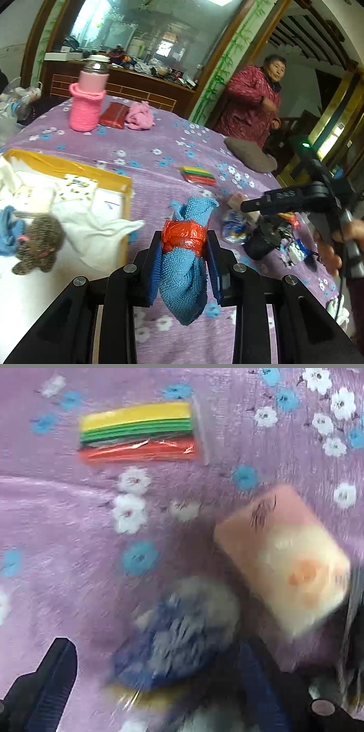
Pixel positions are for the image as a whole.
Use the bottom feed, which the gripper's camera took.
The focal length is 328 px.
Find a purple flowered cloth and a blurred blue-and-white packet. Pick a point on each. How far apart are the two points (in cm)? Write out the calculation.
Purple flowered cloth: pixel (226, 370), depth ≈ 22.9 cm
Blurred blue-and-white packet: pixel (178, 635), depth ≈ 16.8 cm
Difference in the image plane ≈ 19.8 cm
Depth difference = 22.9 − 16.8 = 6.1 cm
Distance = √(difference in the image plane² + depth difference²) = √(19.8² + 6.1²) = 20.7 cm
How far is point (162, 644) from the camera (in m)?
0.168
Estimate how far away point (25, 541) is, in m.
0.211
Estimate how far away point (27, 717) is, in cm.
7.3
